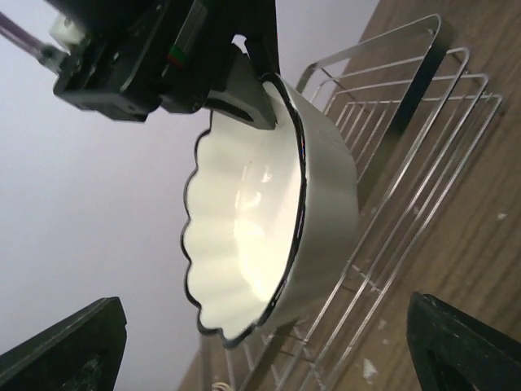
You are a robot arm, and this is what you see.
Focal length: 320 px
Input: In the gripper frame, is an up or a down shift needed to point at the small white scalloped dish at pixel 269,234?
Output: Move down.
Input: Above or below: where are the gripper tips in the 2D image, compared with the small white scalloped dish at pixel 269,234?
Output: In the 2D image, the gripper tips are below the small white scalloped dish at pixel 269,234.
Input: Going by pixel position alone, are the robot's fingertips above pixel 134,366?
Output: Yes.
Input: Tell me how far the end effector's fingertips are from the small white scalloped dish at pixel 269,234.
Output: Something like 104mm.
